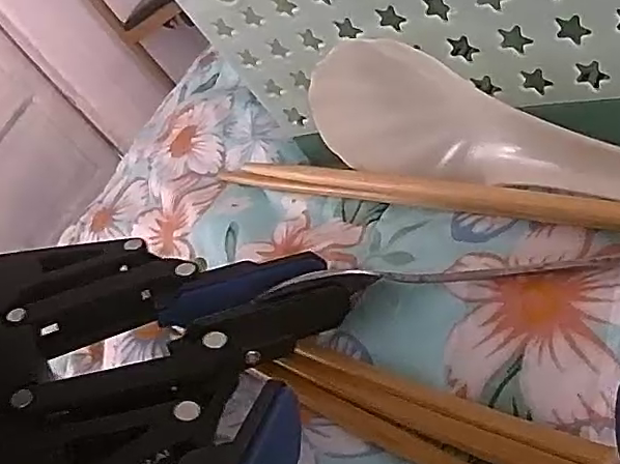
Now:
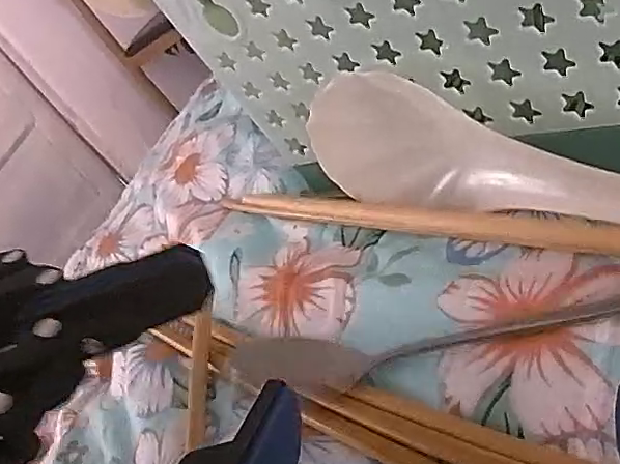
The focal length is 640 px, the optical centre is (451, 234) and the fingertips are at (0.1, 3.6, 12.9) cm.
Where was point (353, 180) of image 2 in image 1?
[355, 151]
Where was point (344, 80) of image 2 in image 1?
[346, 47]
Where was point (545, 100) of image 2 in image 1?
[558, 70]
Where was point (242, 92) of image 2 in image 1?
[239, 61]
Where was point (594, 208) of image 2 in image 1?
[609, 185]
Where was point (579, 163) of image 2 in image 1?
[592, 138]
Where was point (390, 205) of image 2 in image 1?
[393, 176]
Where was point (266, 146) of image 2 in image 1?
[264, 117]
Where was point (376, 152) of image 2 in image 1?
[379, 123]
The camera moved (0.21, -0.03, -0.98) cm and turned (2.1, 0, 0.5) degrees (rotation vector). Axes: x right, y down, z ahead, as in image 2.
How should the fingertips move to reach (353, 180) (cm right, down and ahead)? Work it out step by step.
Match in image 1: (355, 151)
Lens distortion: small
Without the rotation = (355, 151) rotated by (-2.1, 0, -0.5) degrees = (355, 176)
Shift in y = 176 - 180 = -4 px, too small to triangulate
Depth ~ 23.9 cm
Right of the camera = (x - centre x) * depth / focal length = (353 - 451) * 23.9 / 640 = -3.7 cm
Down from the camera = (y - centre y) * depth / focal length = (180 - 234) * 23.9 / 640 = -2.0 cm
Offset = (right, down, depth) - fingertips = (-3.7, -2.0, 23.9) - (0.1, 3.6, 12.9) = (-3.8, -5.6, 11.0) cm
Would closing now pinch that exact spot? no
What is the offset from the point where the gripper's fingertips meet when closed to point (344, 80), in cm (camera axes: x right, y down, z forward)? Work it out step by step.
Match in image 1: (346, 47)
Lens distortion: small
Without the rotation = (346, 47) rotated by (-2.1, 0, -0.5) degrees = (346, 73)
Shift in y = 73 - 80 = -7 px, too small to triangulate
Depth ~ 21.9 cm
Right of the camera ~ -3.8 cm
Down from the camera ~ -5.4 cm
Offset = (right, down, depth) - fingertips = (-3.8, -5.4, 21.9) - (0.1, 3.6, 12.9) = (-3.9, -9.0, 9.0) cm
Would closing now pinch that exact spot? no
